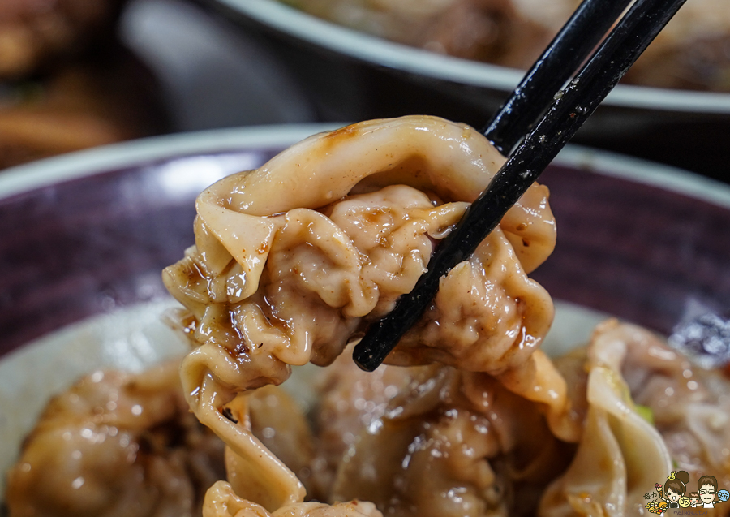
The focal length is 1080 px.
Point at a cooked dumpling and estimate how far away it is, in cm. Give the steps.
Position in the image: (352, 273)
Edge pixels: (186, 328), (547, 204)
Size in the image = √((547 - 186)² + (328 - 204)²) = 382 px
True size ≈ 6.0 cm
Distance from the camera = focal length × true size / size in the image = 1080 × 6.0 / 382 = 17.0 cm
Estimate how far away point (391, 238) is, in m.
0.169
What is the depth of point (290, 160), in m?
0.167
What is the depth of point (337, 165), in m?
0.168
